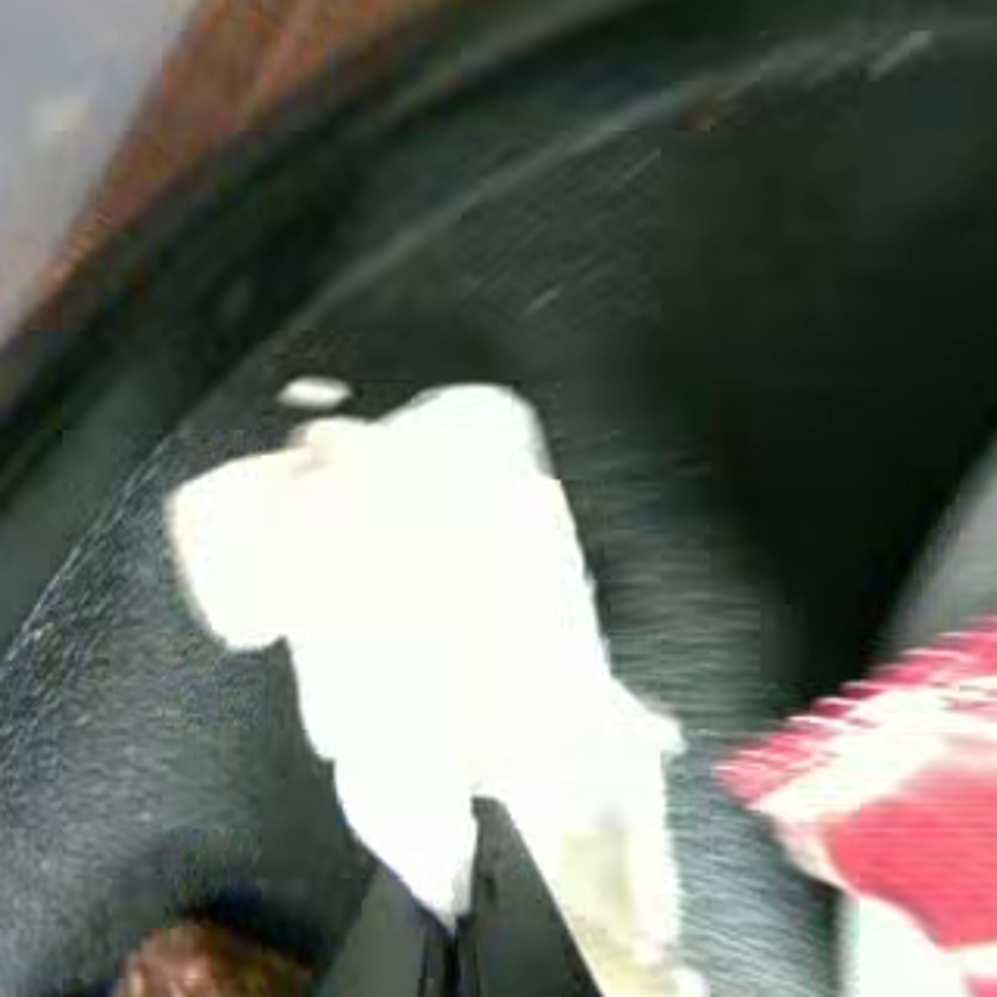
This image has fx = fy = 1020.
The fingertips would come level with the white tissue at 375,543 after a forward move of 32 mm.
